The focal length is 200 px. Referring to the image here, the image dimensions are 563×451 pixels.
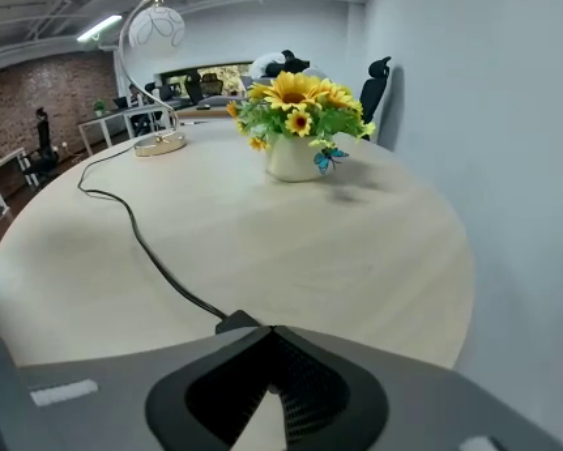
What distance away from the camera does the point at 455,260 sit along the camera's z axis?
0.595ft

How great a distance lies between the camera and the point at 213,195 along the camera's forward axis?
0.27m

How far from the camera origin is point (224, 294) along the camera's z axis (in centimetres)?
14.9

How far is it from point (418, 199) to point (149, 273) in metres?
0.39

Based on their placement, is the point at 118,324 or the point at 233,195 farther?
the point at 233,195

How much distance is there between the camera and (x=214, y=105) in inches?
46.91

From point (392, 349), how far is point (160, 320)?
17.2 centimetres

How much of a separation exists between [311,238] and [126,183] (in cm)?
34.6

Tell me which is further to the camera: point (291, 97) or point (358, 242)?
point (291, 97)

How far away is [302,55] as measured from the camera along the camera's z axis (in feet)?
9.23

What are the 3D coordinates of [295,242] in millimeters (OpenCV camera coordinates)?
(15, 18, 202)

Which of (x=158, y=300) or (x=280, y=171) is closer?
(x=158, y=300)

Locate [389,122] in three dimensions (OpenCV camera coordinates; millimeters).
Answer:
(866, -828, 1359)

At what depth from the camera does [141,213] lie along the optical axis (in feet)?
0.77

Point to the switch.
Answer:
(239, 323)

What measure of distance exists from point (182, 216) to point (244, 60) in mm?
4200

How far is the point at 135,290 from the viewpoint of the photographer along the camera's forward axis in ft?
0.47

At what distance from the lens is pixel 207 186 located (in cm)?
29.5
